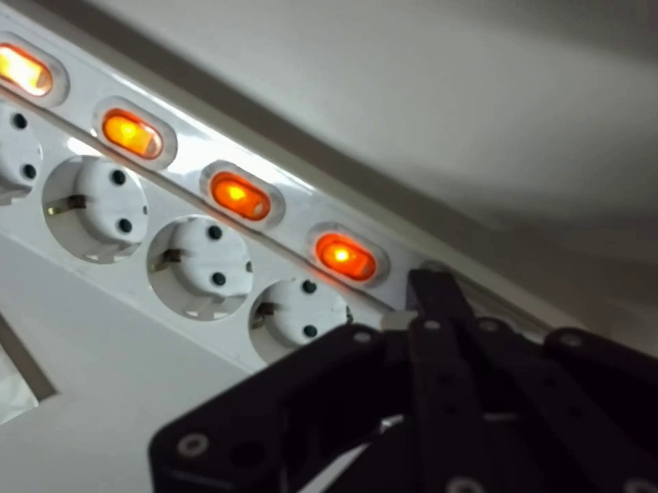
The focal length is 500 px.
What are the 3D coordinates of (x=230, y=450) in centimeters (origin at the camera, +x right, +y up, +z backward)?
(-1.7, -3.5, -8.6)

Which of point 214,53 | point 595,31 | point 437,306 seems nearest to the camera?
point 437,306

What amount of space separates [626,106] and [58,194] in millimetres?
210

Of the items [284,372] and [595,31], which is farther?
[595,31]

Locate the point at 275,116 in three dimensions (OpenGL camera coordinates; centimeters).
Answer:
(-2.1, 5.1, -19.7)

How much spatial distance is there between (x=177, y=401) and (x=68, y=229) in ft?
0.33

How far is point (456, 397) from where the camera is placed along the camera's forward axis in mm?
92

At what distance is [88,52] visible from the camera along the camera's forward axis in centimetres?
16.6

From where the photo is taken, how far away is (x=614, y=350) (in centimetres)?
11.5

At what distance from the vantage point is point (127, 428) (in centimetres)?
25.6

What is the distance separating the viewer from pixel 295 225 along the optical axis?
0.18 m

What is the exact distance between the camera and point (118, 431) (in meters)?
0.26

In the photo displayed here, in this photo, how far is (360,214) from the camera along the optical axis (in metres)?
0.17

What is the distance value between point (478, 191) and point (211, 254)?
4.20 inches

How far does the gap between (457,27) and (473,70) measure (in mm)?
16

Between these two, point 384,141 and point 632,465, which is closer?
point 632,465

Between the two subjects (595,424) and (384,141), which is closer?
(595,424)

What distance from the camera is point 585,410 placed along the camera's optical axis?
0.290 ft

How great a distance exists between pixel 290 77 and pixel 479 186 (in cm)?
8.4

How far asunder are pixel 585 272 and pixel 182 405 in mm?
192

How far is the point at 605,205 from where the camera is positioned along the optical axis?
0.19m

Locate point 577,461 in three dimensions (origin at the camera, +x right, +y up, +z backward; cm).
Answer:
(3.8, -3.3, -7.6)

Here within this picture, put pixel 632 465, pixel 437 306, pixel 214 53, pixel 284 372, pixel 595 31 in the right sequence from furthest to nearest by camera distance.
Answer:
pixel 214 53
pixel 595 31
pixel 437 306
pixel 284 372
pixel 632 465
